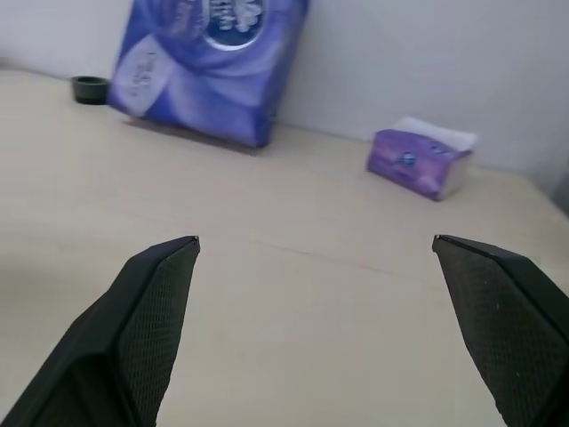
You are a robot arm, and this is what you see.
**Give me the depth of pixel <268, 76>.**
50.5 cm

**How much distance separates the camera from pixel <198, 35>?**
52.1 cm

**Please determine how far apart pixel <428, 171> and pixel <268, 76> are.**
27.0 cm

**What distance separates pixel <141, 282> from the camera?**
7.0 cm

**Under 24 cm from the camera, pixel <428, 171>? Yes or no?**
No

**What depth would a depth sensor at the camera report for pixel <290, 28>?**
52.4 cm

